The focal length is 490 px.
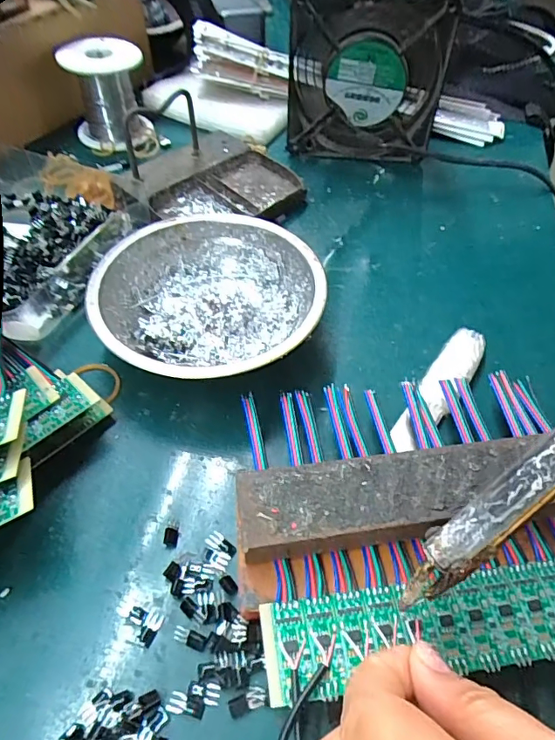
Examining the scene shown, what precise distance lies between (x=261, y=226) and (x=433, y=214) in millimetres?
153

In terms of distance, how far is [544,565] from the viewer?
0.200 m

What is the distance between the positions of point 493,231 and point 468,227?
0.060 feet

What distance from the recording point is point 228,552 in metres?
0.214

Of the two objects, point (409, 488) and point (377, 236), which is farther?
point (377, 236)

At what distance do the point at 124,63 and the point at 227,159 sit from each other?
123 mm

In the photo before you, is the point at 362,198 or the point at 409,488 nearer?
the point at 409,488

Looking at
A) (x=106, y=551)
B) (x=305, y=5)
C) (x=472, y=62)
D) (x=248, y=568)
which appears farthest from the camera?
(x=472, y=62)

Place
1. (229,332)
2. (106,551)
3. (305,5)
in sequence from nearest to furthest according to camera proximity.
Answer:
(106,551) < (229,332) < (305,5)

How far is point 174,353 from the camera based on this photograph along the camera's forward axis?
0.276 m

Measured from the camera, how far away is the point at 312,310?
0.844 feet

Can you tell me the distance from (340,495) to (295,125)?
0.342 meters

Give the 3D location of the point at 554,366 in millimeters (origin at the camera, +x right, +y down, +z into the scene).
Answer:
(160, -2, 282)

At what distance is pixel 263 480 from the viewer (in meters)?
0.200

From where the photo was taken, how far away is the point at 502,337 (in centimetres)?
29.6

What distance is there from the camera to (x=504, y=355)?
28.9cm

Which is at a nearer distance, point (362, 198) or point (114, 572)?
point (114, 572)

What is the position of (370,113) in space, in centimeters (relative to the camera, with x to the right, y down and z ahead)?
(7.6, -21.0, 39.9)

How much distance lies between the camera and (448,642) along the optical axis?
0.183 m

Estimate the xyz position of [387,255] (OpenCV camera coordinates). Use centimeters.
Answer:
(7.7, -8.1, 34.4)

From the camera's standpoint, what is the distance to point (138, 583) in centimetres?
20.9

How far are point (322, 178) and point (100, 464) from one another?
29.2cm

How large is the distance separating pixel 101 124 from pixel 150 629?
1.356 ft
